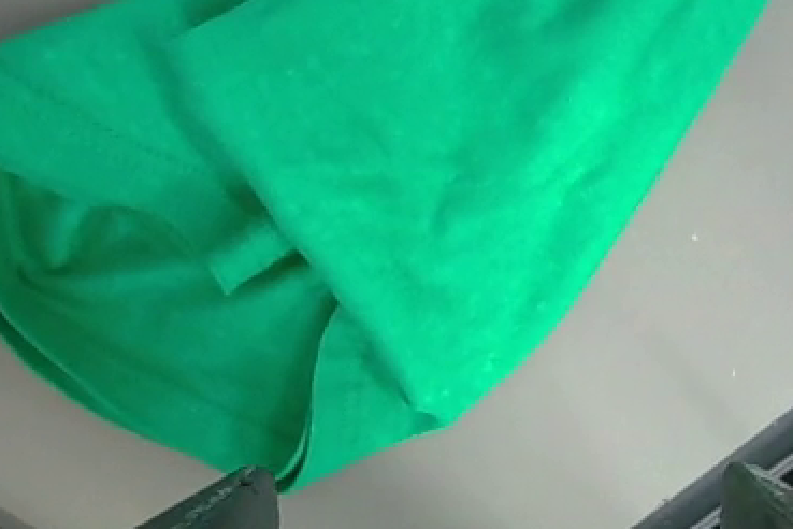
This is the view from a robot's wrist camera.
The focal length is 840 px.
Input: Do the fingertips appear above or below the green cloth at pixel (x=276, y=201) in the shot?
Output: Below.
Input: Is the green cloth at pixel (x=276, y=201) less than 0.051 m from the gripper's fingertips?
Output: No.
